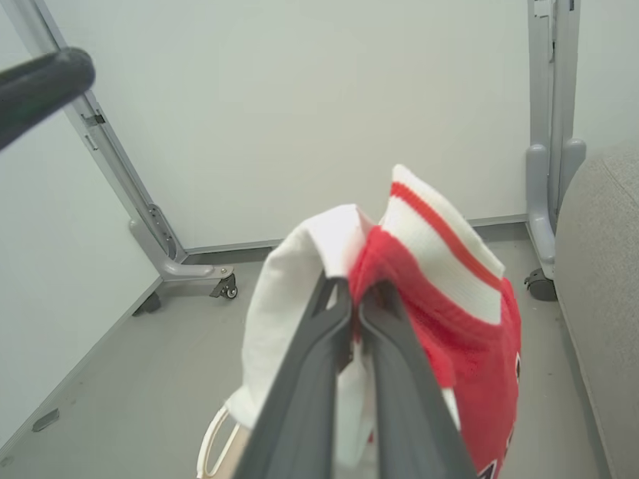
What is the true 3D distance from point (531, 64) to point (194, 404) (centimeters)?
Straight line: 90.0 cm.
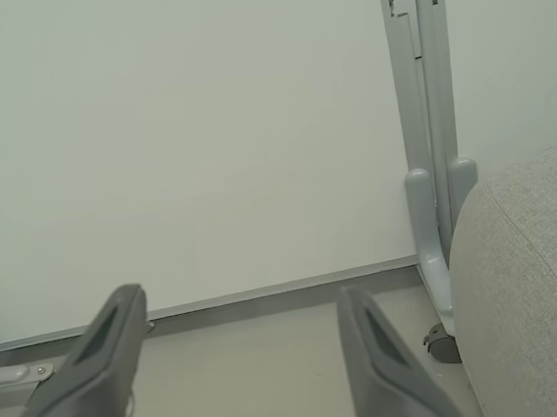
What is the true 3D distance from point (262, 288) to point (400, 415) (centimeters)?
Straight line: 84.5 cm.
